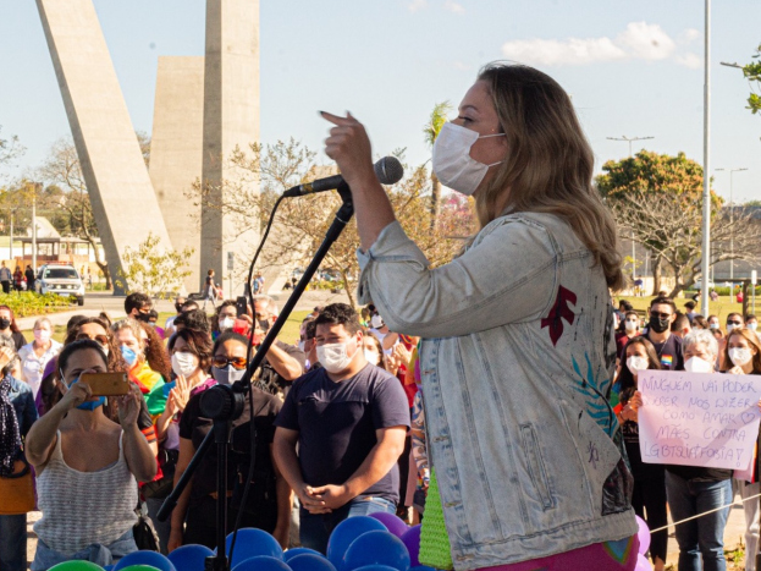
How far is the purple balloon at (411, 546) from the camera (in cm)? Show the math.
Edge pixels: (413, 525), (411, 567)
Physical span ≈ 19.8 cm
Span in pixels = √((413 - 411)² + (567 - 525)²) = 42 px
Focal length ≈ 1020 px
Depth = focal length · physical span / span in pixels = 1020 · 19.8 / 42 = 480.9 cm
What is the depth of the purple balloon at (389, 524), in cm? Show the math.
Edge pixels: (373, 512), (402, 535)
Physical span ≈ 19.0 cm
Span in pixels = √((402 - 373)² + (535 - 512)²) = 37 px
Depth = focal length · physical span / span in pixels = 1020 · 19.0 / 37 = 523.8 cm
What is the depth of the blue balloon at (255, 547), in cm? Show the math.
Edge pixels: (230, 558), (282, 549)
Physical span ≈ 25.1 cm
Span in pixels = √((282 - 230)² + (558 - 549)²) = 53 px
Depth = focal length · physical span / span in pixels = 1020 · 25.1 / 53 = 483.1 cm
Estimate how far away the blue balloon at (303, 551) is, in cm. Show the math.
Edge pixels: (283, 560), (322, 554)
Physical span ≈ 18.4 cm
Span in pixels = √((322 - 283)² + (560 - 554)²) = 39 px
Depth = focal length · physical span / span in pixels = 1020 · 18.4 / 39 = 481.2 cm
